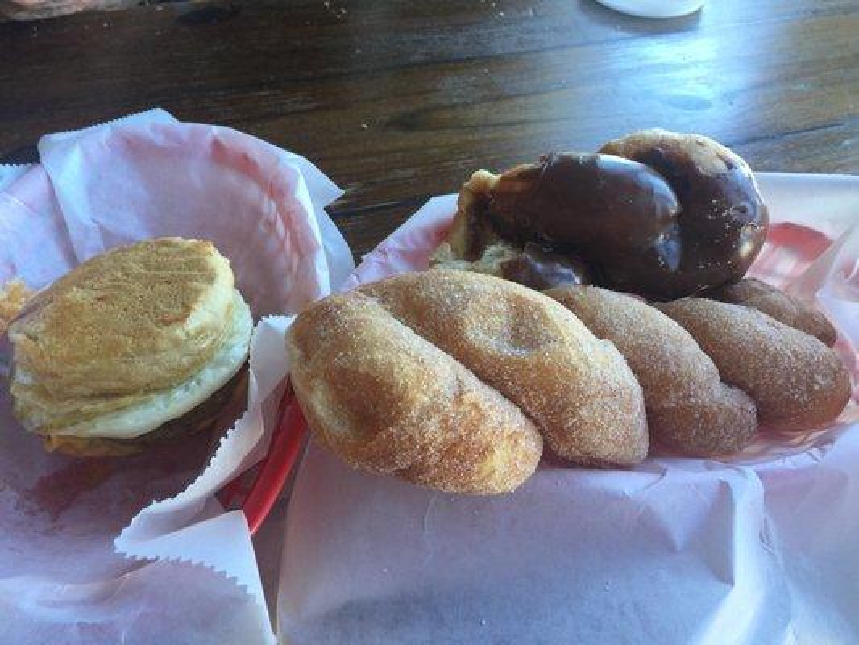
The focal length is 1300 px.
depth from camera for the chocolate glazed donut at (640, 212)
A. 260 mm
B. 1429 mm
C. 810 mm
D. 459 mm
Answer: D. 459 mm
Camera-to-point at (801, 229) range?
A. 72 mm
B. 524 mm
C. 140 mm
D. 271 mm
Answer: B. 524 mm
i need the depth for the sugar-coated twist donut at (668, 373)
A. 420 mm
B. 284 mm
Answer: A. 420 mm
distance camera the biscuit sandwich
A. 3503 mm
B. 1747 mm
C. 871 mm
D. 434 mm
Answer: D. 434 mm
What is the Euclidean distance between the red plastic basket at (269, 468) and the sugar-coated twist donut at (668, 373)?
A. 254 mm
B. 133 mm
Answer: B. 133 mm
Between the chocolate glazed donut at (640, 212) and the point at (318, 495), how far is it?
A. 150 mm
B. 69 mm
Answer: A. 150 mm
